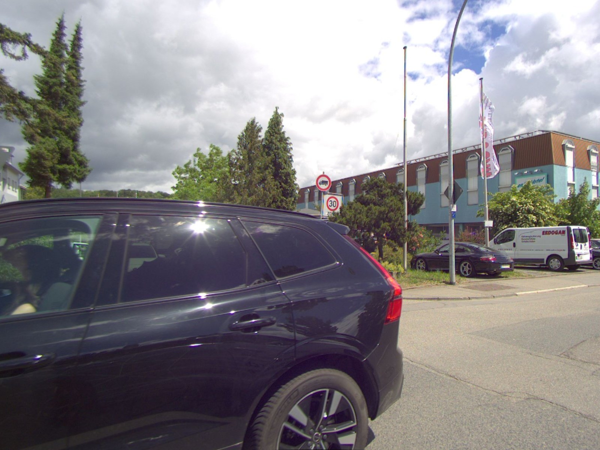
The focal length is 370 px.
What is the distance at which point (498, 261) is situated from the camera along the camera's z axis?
12819 millimetres

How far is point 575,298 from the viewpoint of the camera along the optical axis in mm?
8732

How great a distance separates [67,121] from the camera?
42.3 feet

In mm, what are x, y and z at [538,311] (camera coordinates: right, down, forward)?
(4972, 1718, 7411)

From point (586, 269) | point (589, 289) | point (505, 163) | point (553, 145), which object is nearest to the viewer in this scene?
point (589, 289)

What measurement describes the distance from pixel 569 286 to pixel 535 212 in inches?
573

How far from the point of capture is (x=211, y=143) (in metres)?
43.4

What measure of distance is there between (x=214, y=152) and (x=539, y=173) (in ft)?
108

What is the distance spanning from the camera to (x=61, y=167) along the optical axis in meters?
18.2

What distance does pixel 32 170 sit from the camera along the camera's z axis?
17.8 metres

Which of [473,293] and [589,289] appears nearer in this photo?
[473,293]

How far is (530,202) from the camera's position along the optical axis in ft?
78.7

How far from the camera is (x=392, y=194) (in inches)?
528

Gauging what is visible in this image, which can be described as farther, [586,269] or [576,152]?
[576,152]

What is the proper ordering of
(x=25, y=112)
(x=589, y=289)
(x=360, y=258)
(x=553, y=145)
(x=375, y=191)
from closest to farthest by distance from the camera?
1. (x=360, y=258)
2. (x=589, y=289)
3. (x=25, y=112)
4. (x=375, y=191)
5. (x=553, y=145)

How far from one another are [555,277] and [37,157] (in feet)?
73.3

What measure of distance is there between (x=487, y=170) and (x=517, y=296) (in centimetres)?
868

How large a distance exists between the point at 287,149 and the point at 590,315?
28.0 meters

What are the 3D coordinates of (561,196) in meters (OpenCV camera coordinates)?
(20.14, -2.13, 27.36)

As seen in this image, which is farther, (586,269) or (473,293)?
(586,269)

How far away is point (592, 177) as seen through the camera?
36.2 metres

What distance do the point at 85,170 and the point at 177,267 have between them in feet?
66.1

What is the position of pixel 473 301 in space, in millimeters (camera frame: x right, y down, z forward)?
(4177, 1767, 8653)
